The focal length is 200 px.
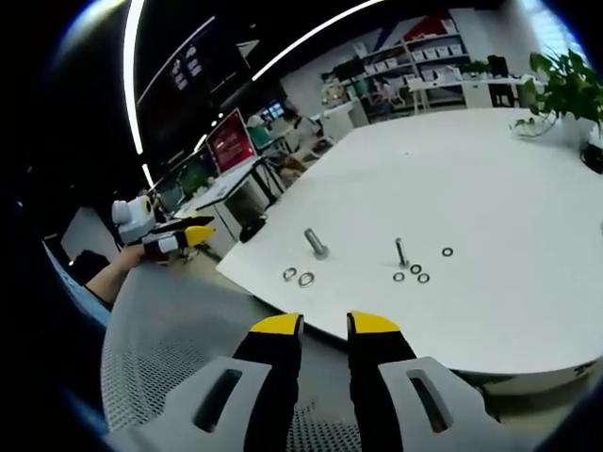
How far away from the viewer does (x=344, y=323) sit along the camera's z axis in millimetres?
277

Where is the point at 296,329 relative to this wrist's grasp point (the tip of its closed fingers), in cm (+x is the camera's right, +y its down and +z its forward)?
(-1.9, -0.6, -4.1)

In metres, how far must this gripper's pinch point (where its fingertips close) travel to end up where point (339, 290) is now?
0.216

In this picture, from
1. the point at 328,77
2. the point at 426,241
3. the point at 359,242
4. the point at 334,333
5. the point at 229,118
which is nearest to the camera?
the point at 334,333

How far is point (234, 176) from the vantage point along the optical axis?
2.730ft

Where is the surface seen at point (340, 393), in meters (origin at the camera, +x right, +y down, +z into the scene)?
(0.035, 0.215, 0.188)

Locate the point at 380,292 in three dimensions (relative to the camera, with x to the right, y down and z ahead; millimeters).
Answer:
(105, 104, 290)

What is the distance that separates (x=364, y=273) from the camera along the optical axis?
1.102 ft

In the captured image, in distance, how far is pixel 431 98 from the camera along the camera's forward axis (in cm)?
324.6

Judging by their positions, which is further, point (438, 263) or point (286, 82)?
point (286, 82)

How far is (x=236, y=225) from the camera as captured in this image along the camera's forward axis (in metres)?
2.152

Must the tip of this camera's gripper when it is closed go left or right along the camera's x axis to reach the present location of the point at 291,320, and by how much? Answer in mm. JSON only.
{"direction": "left", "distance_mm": 22}

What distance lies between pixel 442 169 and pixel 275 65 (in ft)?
18.557

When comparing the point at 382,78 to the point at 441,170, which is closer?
the point at 441,170

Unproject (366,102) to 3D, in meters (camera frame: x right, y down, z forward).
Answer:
(1.228, -2.885, 3.870)

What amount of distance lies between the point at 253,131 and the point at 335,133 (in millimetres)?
1889

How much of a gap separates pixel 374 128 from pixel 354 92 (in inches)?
128.48

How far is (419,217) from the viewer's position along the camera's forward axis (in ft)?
1.197

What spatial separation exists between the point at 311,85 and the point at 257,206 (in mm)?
4269

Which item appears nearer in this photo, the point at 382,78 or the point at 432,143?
the point at 432,143

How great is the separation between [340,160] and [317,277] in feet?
2.062

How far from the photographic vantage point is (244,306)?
395mm

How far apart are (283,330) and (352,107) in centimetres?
440.6

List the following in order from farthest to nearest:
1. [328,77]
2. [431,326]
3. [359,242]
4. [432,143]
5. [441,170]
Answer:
[328,77] > [432,143] > [441,170] > [359,242] > [431,326]

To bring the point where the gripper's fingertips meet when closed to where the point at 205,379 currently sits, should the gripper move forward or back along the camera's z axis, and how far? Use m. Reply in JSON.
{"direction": "back", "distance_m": 0.082}

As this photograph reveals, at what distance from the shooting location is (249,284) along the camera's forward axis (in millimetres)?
470

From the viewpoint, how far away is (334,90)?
3993mm
